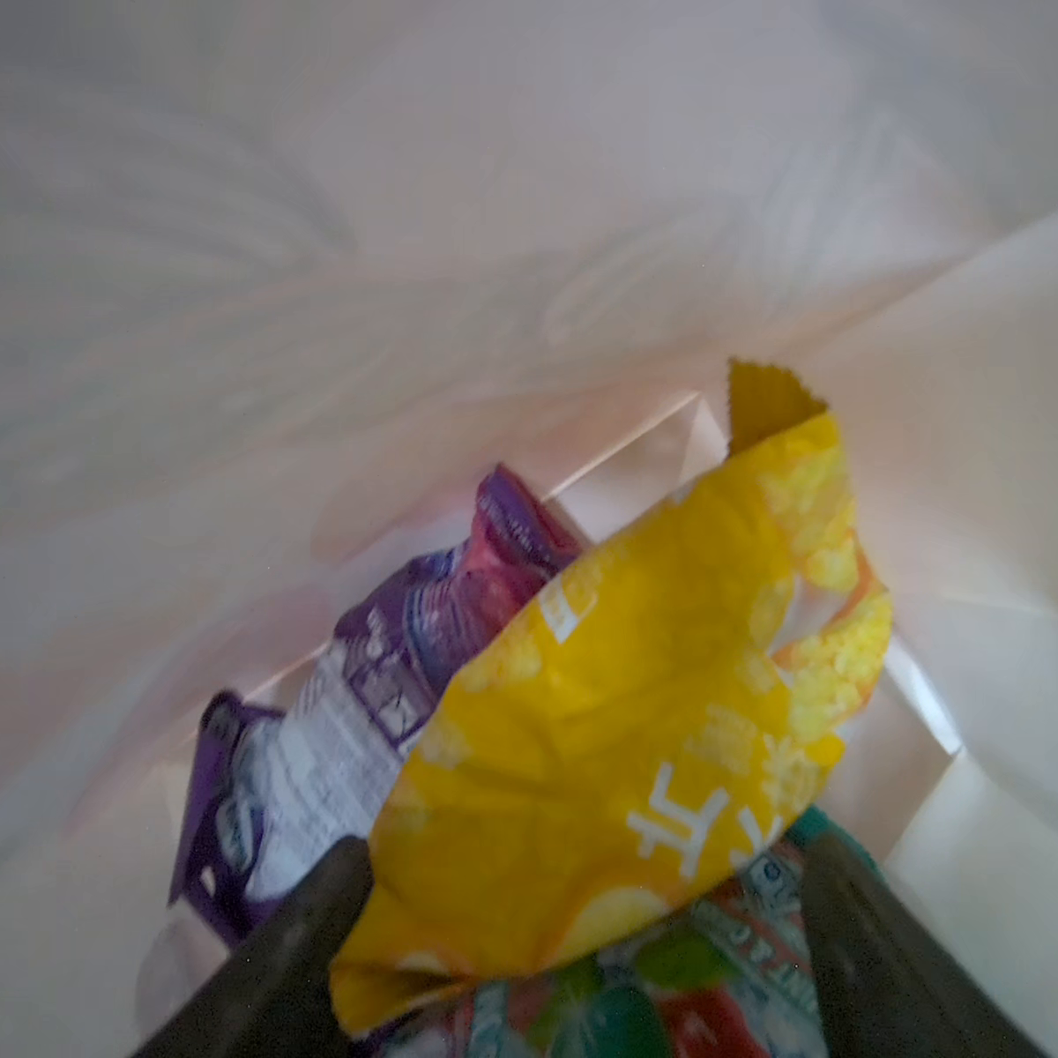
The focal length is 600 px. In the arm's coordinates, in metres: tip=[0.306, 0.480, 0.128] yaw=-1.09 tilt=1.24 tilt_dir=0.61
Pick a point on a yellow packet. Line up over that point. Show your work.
Yellow packet: pixel (626, 697)
Spot straight below the gripper: (583, 858)
Error right in the image ~ 0.012 m
Error up in the image ~ 0.017 m
Image right, in the arm's axes = (cos(yaw), sin(yaw)) = (cos(-1.09), sin(-1.09)) = (0.462, -0.887)
Image up, in the arm's axes = (-sin(yaw), cos(yaw)) = (0.887, 0.462)
Move = error right * image right + error up * image up = 0.012 * (0.462, -0.887) + 0.017 * (0.887, 0.462) = (0.021, -0.003) m
Target = tip + move = (0.306, 0.480) + (0.021, -0.003) = (0.327, 0.477) m
Length of the move = sqrt(0.021**2 + (-0.003)**2) = 0.021 m
Lined up before the move (within 0.02 m)? 0.021 >= 0.02, so no
